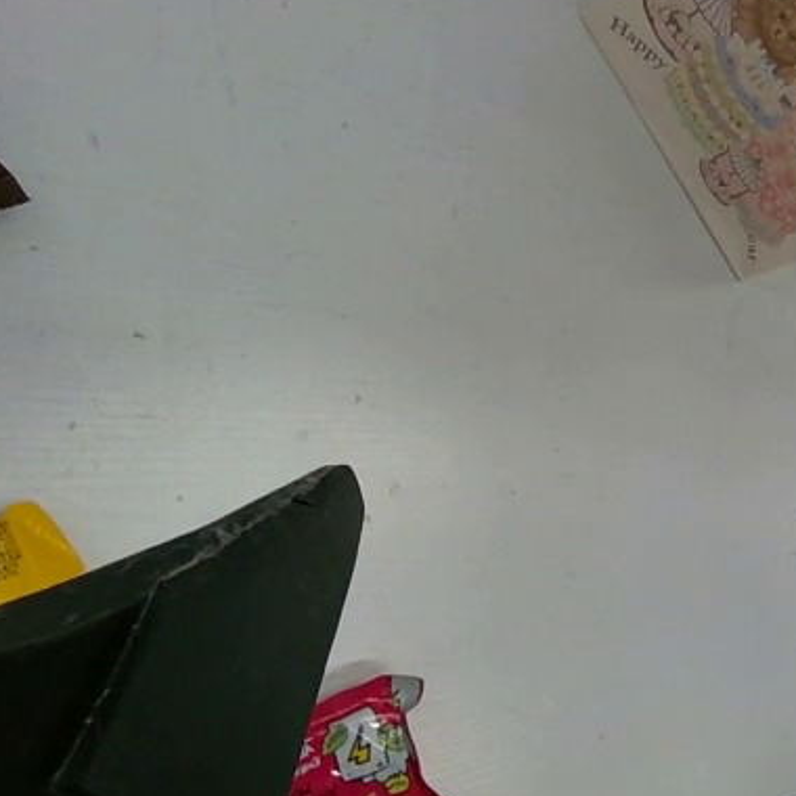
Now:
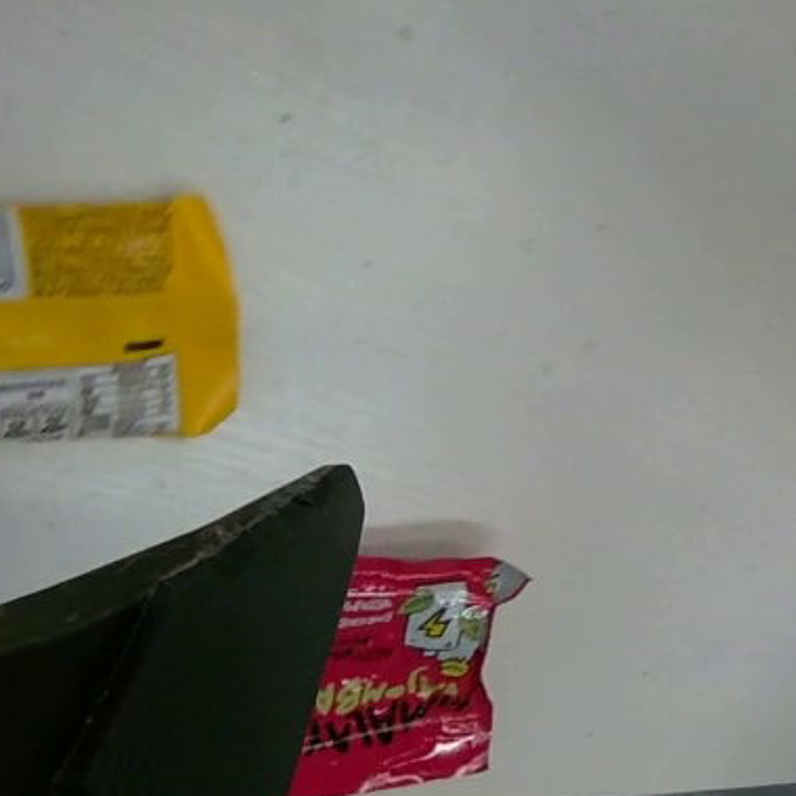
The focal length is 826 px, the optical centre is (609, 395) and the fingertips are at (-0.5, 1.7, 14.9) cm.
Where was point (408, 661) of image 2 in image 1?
[355, 794]
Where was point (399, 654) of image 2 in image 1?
[343, 791]
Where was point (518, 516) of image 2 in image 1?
[397, 630]
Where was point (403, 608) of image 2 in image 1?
[325, 748]
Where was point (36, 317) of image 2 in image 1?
out of view
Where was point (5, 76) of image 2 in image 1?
out of view
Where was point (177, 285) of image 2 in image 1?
[28, 566]
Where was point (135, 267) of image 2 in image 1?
out of view
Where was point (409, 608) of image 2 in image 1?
[331, 746]
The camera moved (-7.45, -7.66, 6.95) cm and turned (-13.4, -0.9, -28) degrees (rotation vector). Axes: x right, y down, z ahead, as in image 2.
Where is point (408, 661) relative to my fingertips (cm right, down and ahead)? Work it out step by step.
In image 1: (355, 794)
Lens distortion: small
With the camera's turn undone = (355, 794) rotated by (13.4, 0.9, 28) degrees = (281, 435)
Disparity in y = 435 - 661 = -226 px
Pixels from centre = 435 - 395 = 40 px
Depth = (focal length × move down - pixels from centre × move ahead) / disparity = (826 × (-7.66) - 40 × 6.95) / (-226) = (-6327.16 - 278) / (-226) = -6605.16 / (-226) = 29.2 cm
Right of the camera = (x - centre x) × depth / focal length = (408 - 609) × 29.2 / 826 = -7.1 cm
Down from the camera = (y - centre y) × depth / focal length = (661 - 395) × 29.2 / 826 = 9.4 cm
From the fingertips = (right, down, depth) - fingertips = (-7.1, 9.4, 29.2) - (-0.5, 1.7, 14.9) = (-6.6, 7.7, 14.3) cm
Is that point where the fingertips would close? no
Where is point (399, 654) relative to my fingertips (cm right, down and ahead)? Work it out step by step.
In image 1: (343, 791)
Lens distortion: small
With the camera's turn undone = (343, 791) rotated by (13.4, 0.9, 28) degrees = (272, 427)
Disparity in y = 427 - 654 = -227 px
Pixels from centre = 427 - 395 = 32 px
Depth = (focal length × move down - pixels from centre × move ahead) / disparity = (826 × (-7.66) - 32 × 6.95) / (-227) = (-6327.16 - 222.4) / (-227) = -6549.56 / (-227) = 28.9 cm
Right of the camera = (x - centre x) × depth / focal length = (399 - 609) × 28.9 / 826 = -7.3 cm
Down from the camera = (y - centre y) × depth / focal length = (654 - 395) × 28.9 / 826 = 9.1 cm
From the fingertips = (right, down, depth) - fingertips = (-7.3, 9.1, 28.9) - (-0.5, 1.7, 14.9) = (-6.8, 7.4, 14.0) cm
Is that point where the fingertips would close? no
